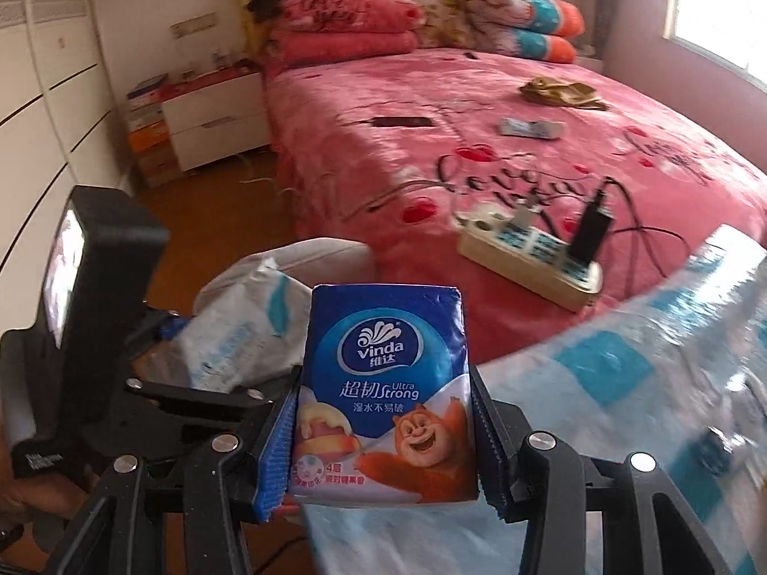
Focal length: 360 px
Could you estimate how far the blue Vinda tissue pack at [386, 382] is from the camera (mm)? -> about 96 mm
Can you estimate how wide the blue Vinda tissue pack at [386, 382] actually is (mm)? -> about 49 mm
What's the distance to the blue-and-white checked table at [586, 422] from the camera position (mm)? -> about 165 mm
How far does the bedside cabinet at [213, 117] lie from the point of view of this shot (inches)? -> about 54.7 in
